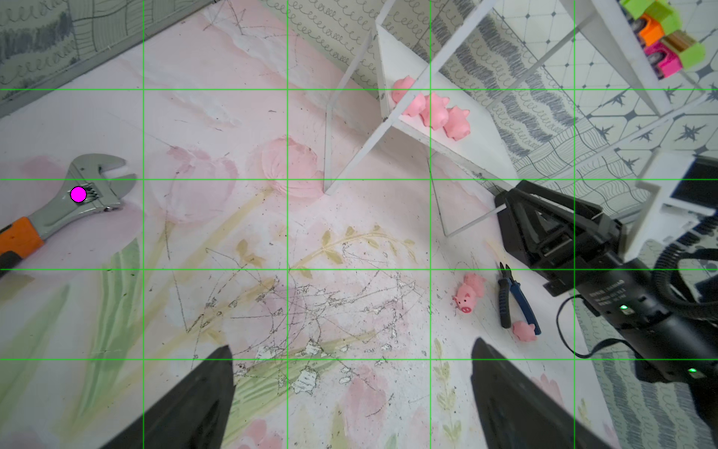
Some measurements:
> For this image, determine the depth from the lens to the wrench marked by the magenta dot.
22.7 cm.
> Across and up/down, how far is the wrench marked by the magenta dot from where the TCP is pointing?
Left 24.8 cm, then up 0.4 cm.
